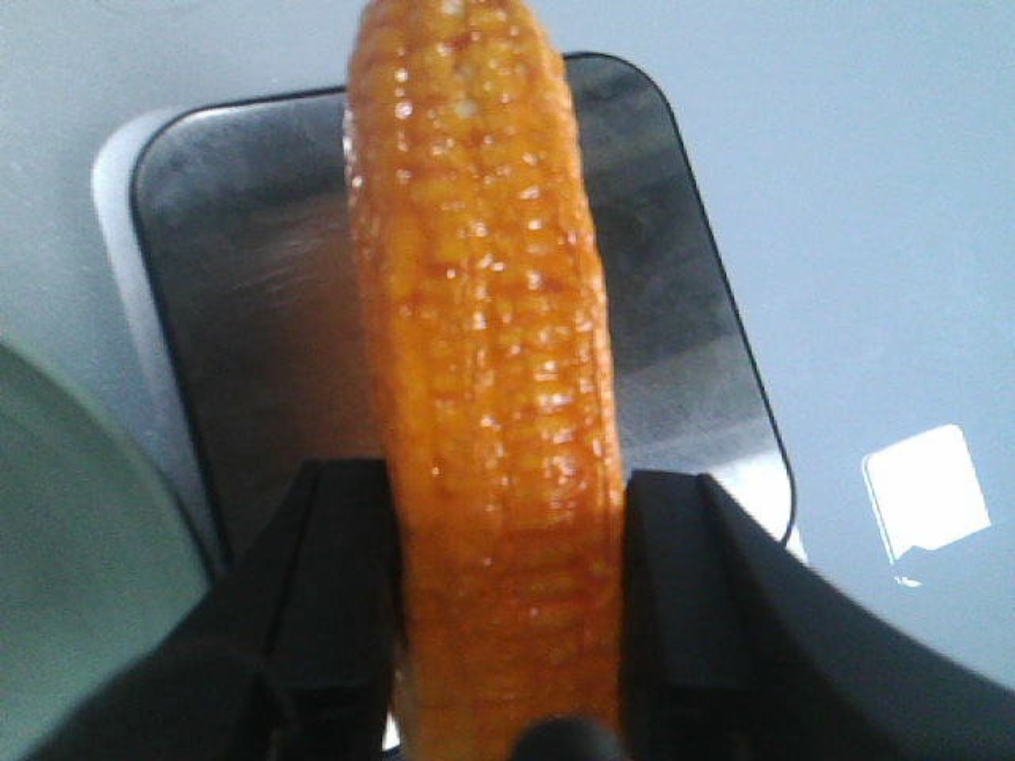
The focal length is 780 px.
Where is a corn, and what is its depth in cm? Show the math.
Pixel: (481, 273)
Edges: (374, 386), (609, 364)
Size in pixels = √((609 - 374)² + (386 - 364)²) = 236 px
Actual size ≈ 3.1 cm
Distance = focal length · actual size / size in pixels = 780 · 3.1 / 236 = 10.2 cm
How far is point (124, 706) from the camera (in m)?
0.07
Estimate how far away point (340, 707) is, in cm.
7.5
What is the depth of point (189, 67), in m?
0.20
